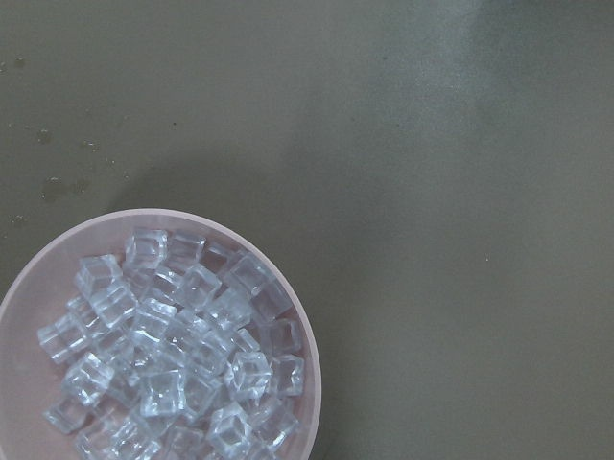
1. By what amount is the surface at column 568, row 20 deeper than the surface at column 300, row 311? A rough figure will do.
3 in
2. How far is the surface at column 15, row 318 from me, looking through this camera? A rough figure will do.
11 in
3. Find the depth of the surface at column 500, row 109. A rough figure will do.
13 in
4. Where along the depth axis is the surface at column 392, row 443, counting from the camera? A rough figure will do.
13 in
5. Report the depth value at the surface at column 160, row 103. A rough figure will do.
14 in
6. How far off is the surface at column 15, row 318 from the surface at column 160, row 103? A rough figure will do.
7 in
